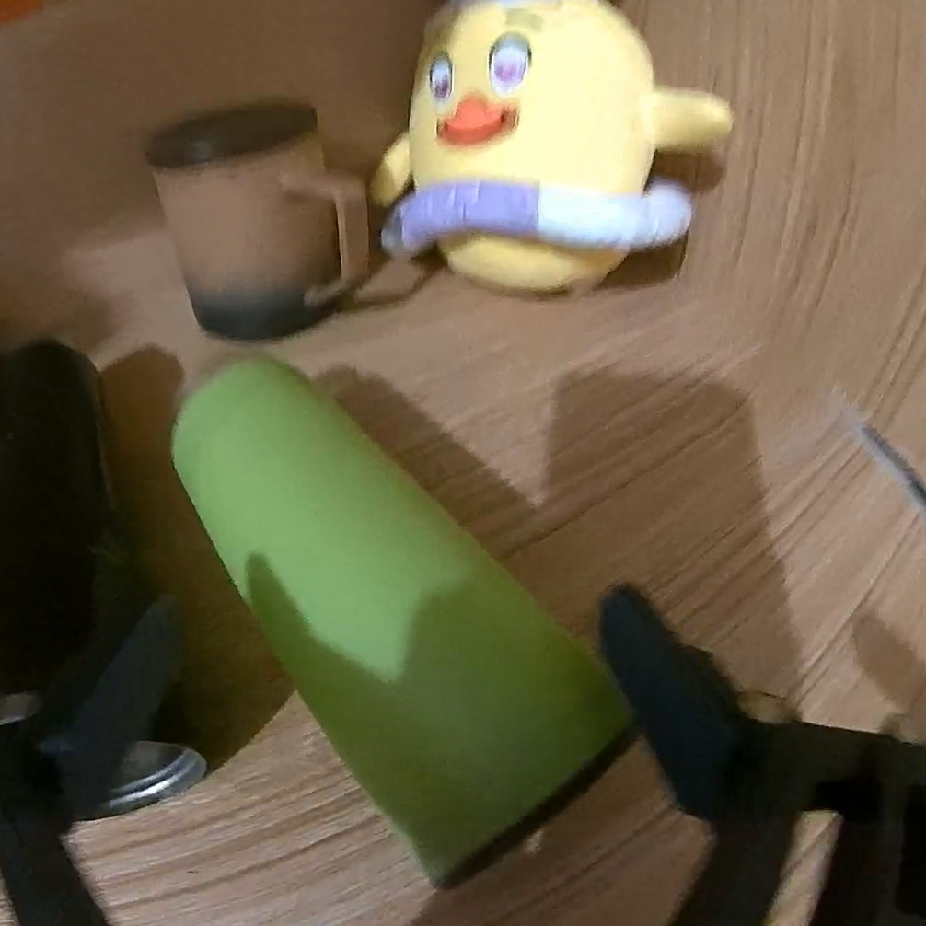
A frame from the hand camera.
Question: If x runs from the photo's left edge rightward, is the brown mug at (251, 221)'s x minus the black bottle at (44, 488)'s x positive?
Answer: Yes.

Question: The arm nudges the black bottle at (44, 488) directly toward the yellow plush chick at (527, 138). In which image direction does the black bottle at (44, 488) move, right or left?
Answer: Right.

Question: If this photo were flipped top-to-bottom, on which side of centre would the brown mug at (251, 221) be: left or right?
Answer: Left.

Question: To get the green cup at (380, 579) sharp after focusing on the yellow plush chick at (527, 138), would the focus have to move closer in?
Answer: Yes.

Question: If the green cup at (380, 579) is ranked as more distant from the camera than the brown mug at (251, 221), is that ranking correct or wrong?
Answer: Wrong.

